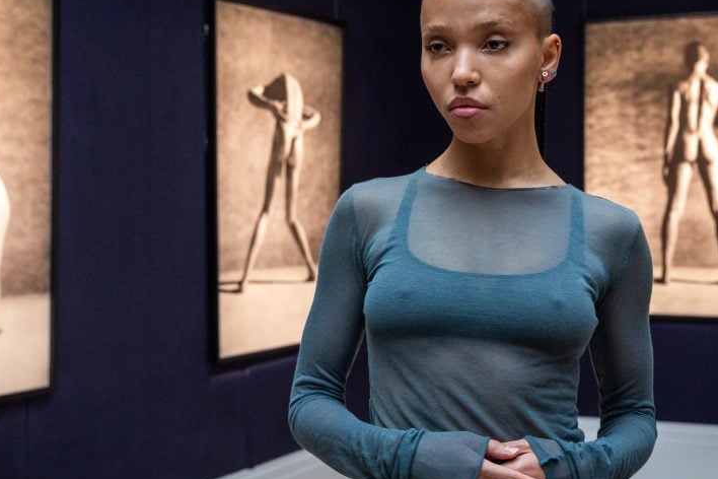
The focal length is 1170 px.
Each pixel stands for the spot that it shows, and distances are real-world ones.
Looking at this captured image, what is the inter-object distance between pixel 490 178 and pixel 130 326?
366 centimetres

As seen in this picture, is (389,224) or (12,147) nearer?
(389,224)

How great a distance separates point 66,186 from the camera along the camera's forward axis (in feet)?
15.4

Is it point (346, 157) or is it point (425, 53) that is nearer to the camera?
point (425, 53)

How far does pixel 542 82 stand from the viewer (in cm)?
168

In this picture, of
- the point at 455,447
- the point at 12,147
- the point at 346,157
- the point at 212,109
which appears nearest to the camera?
the point at 455,447

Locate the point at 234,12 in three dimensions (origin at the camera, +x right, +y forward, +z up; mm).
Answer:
(-606, 5660, 1107)

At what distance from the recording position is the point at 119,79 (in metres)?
4.98

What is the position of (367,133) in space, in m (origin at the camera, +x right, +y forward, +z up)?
(0.05, 7.04, 0.64)

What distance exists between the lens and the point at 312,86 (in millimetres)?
6300

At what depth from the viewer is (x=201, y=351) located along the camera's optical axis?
554 cm

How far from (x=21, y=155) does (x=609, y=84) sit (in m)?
3.93

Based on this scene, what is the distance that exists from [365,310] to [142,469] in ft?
12.7

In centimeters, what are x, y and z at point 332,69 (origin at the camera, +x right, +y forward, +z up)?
(-15, 649, 95)

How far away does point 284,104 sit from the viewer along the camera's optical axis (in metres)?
6.05

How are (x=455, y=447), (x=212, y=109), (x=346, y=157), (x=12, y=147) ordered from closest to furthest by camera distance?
1. (x=455, y=447)
2. (x=12, y=147)
3. (x=212, y=109)
4. (x=346, y=157)

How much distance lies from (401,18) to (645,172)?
1.78m

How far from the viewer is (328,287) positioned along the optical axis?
5.44ft

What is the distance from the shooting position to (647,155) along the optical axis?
702 centimetres

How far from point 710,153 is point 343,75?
220cm

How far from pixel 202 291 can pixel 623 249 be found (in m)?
4.05

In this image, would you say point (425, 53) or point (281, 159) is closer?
point (425, 53)

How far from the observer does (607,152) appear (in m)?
7.12
